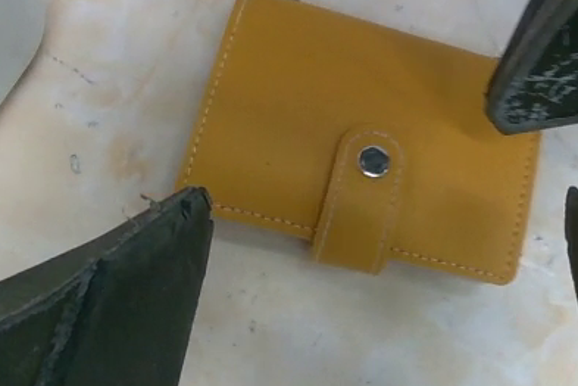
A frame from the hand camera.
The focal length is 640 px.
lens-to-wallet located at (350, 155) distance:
185 millimeters.
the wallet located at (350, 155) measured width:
102 millimeters.
